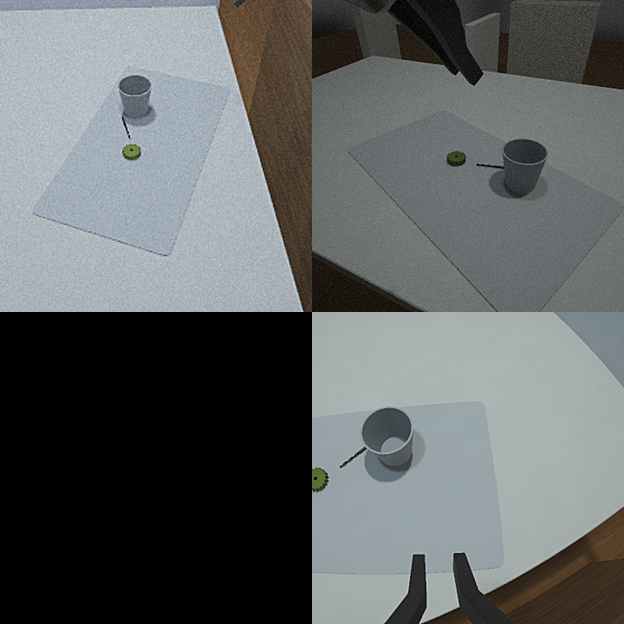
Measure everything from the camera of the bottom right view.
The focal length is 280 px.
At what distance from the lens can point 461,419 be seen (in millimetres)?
507

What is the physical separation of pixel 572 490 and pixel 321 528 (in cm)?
43.4

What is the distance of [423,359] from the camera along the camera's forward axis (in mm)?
559

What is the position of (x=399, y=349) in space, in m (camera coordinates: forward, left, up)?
(0.568, 0.144, 0.260)

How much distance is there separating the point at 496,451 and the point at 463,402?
4.45 inches

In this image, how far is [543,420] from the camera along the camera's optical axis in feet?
1.707

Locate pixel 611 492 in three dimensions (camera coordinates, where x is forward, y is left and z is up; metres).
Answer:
(0.478, -0.266, -0.044)

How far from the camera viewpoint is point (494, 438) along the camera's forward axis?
19.72 inches

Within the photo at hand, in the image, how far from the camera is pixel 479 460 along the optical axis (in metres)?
0.481

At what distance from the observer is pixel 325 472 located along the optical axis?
17.55 inches

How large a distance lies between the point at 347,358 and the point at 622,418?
61.1 centimetres

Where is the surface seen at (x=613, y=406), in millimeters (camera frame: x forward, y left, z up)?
(545, -314, 127)

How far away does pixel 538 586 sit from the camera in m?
1.062

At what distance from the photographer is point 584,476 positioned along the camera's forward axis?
48.6 centimetres

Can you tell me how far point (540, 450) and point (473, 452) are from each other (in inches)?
4.78

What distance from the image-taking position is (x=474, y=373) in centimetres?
55.1
